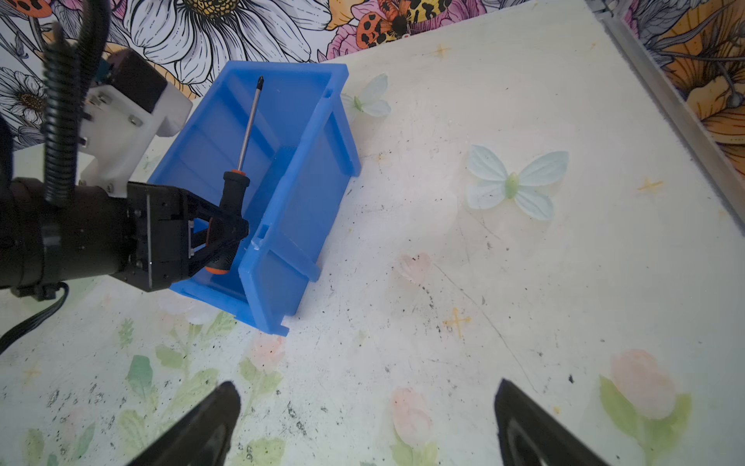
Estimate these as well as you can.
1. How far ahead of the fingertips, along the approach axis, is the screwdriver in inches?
~7.8 inches
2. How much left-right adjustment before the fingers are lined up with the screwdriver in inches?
left: 4.9 inches
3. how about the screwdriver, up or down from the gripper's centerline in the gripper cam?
up
